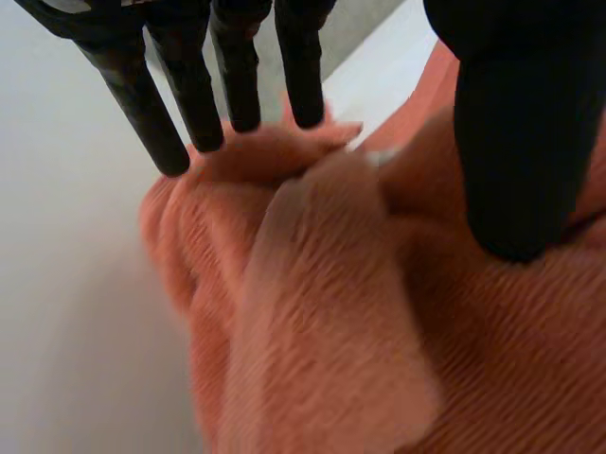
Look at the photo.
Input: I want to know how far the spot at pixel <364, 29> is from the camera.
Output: approx. 49.5 centimetres
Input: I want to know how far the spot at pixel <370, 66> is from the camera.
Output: approx. 40.9 centimetres
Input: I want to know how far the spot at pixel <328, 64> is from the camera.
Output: approx. 51.2 centimetres
